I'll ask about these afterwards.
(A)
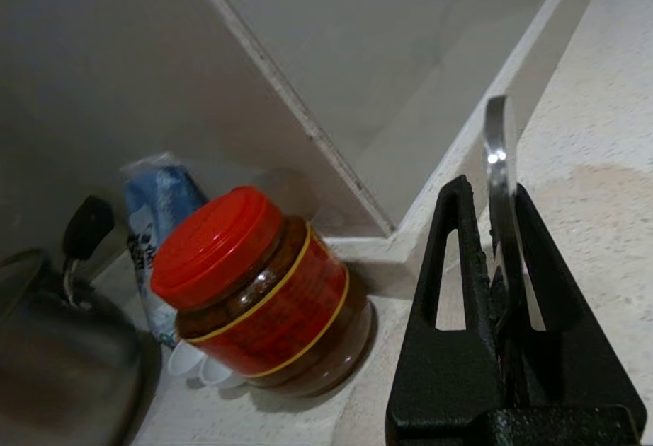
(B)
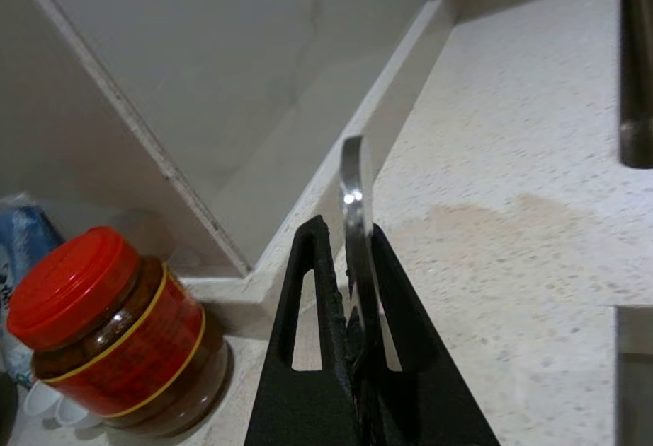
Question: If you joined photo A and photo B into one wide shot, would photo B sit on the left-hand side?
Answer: No

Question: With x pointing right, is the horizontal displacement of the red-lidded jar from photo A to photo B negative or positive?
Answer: Negative

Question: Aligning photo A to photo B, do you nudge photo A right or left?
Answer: Left

